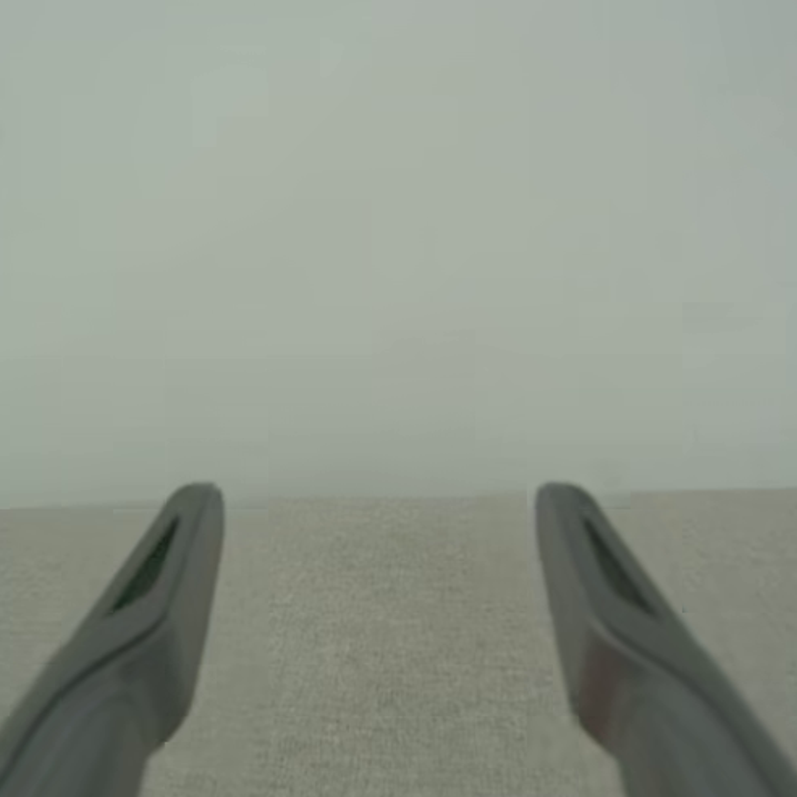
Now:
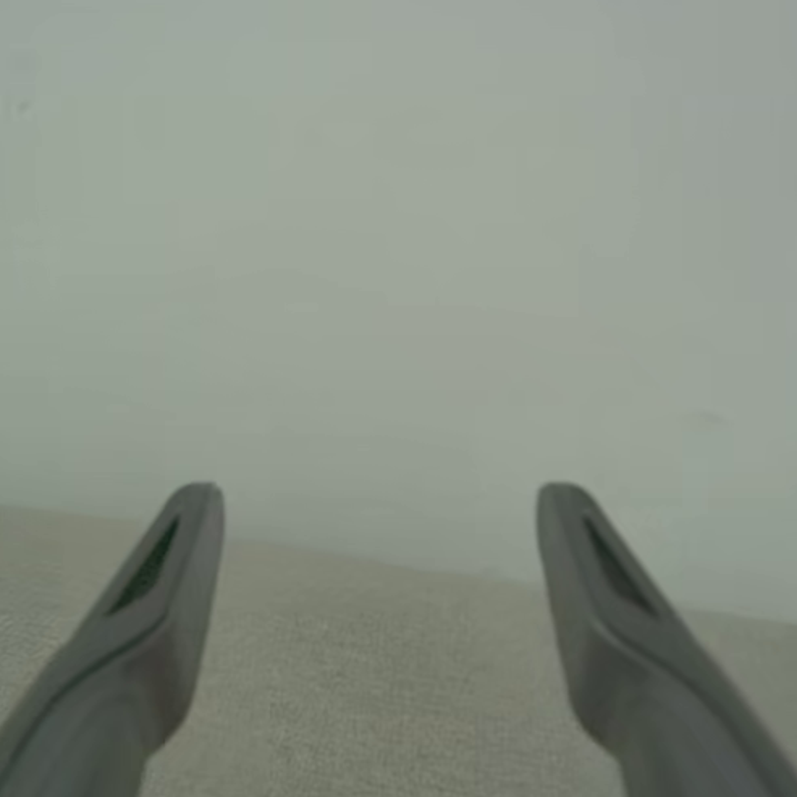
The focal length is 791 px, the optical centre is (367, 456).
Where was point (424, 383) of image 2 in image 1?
[425, 324]
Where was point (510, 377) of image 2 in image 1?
[506, 303]
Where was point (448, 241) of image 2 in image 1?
[425, 181]
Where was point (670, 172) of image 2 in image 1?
[628, 73]
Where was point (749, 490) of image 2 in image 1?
[756, 373]
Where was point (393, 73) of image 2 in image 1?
[344, 26]
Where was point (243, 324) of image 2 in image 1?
[241, 297]
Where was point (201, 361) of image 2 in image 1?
[207, 341]
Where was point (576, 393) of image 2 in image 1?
[573, 307]
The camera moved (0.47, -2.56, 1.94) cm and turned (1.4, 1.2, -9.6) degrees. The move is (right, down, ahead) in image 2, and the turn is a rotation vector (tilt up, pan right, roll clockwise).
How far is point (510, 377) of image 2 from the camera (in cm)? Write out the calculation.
Match in image 1: (506, 303)
Lens distortion: small
Without the rotation = (506, 303) rotated by (-1.4, -1.2, 9.6) degrees = (510, 347)
Parallax in y = 347 - 377 = -30 px
Pixels from centre = 347 - 456 = -109 px
Depth = (focal length · move down - pixels from centre · move ahead) / parallax = (791 · (-2.56) - (-109) · 1.94) / (-30) = (-2024.96 - (-211.46)) / (-30) = -1813.5 / (-30) = 60.5 cm
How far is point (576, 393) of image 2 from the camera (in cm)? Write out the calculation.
Match in image 1: (573, 307)
Lens distortion: small
Without the rotation = (573, 307) rotated by (-1.4, -1.2, 9.6) degrees = (575, 362)
Parallax in y = 362 - 393 = -31 px
Pixels from centre = 362 - 456 = -94 px
Depth = (focal length · move down - pixels from centre · move ahead) / parallax = (791 · (-2.56) - (-94) · 1.94) / (-31) = (-2024.96 - (-182.36)) / (-31) = -1842.6 / (-31) = 59.4 cm
